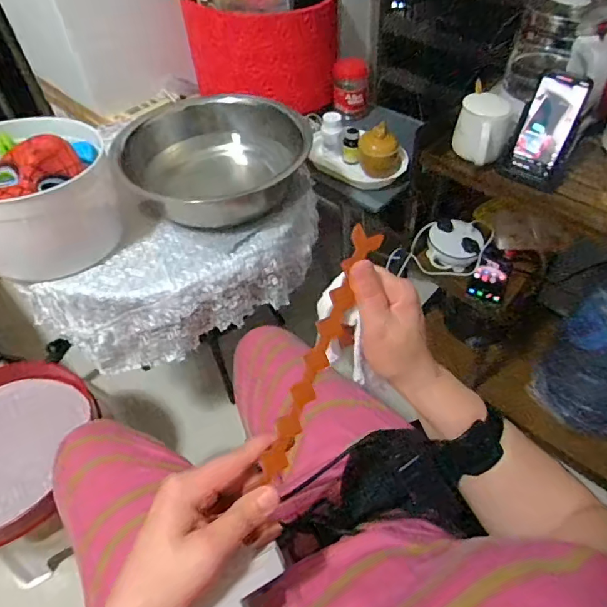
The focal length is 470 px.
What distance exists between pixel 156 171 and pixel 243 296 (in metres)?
0.297

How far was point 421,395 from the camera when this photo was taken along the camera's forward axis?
0.376m

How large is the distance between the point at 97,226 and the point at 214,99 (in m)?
0.315

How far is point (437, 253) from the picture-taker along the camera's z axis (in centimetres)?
105.7

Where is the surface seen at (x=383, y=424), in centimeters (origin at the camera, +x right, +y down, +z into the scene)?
(10.8, 15.8, 62.3)

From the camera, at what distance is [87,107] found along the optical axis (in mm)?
1302

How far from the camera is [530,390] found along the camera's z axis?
122.0 cm

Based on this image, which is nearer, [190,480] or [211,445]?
[190,480]

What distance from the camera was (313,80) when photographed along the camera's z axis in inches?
47.80

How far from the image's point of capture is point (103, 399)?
1.214m

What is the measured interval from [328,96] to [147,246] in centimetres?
72.5

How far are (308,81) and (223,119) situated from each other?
0.445 m

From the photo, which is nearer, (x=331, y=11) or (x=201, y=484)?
(x=201, y=484)

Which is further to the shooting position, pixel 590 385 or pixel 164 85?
pixel 164 85

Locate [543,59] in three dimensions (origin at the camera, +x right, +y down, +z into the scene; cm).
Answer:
(50.3, -51.4, 89.9)

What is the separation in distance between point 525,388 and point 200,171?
989 mm

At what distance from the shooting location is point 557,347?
3.563 feet

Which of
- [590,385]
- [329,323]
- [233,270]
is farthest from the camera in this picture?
[590,385]

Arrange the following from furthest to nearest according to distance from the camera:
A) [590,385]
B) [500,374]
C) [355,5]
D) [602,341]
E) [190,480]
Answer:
[355,5]
[500,374]
[590,385]
[602,341]
[190,480]

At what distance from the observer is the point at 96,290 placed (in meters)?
0.772

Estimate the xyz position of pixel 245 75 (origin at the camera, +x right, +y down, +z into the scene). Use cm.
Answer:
(-15.3, -61.0, 122.2)

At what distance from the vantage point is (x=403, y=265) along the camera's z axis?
1122mm

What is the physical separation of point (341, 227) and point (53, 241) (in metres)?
0.564
